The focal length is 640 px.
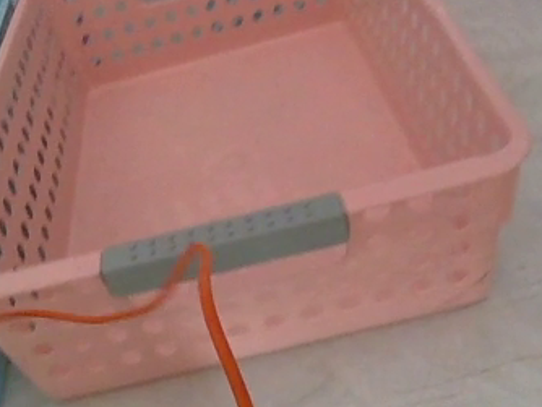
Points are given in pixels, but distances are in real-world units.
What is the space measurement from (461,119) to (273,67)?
196mm

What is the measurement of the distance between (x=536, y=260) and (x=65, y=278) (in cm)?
19.3

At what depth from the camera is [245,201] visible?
33.6 centimetres

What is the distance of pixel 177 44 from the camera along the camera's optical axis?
0.454 meters

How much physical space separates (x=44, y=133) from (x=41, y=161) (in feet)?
0.072

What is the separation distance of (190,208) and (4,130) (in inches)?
3.93

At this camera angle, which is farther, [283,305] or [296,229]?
[283,305]

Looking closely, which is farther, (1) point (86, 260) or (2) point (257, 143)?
(2) point (257, 143)

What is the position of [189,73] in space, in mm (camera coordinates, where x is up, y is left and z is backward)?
(89, 57, -449)

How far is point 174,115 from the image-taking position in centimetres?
41.3

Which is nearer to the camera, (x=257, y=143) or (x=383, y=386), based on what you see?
(x=383, y=386)

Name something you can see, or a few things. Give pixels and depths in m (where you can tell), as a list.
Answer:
- orange cable [231,365]
- pink basket [430,245]: 0.224 m

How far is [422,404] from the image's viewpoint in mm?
233

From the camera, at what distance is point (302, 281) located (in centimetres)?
22.6

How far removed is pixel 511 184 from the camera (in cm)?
21.1

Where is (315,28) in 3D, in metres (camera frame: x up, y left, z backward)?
(0.123, -0.031, -0.459)

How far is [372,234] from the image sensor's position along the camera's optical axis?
8.28 inches

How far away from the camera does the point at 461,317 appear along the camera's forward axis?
25.9 centimetres
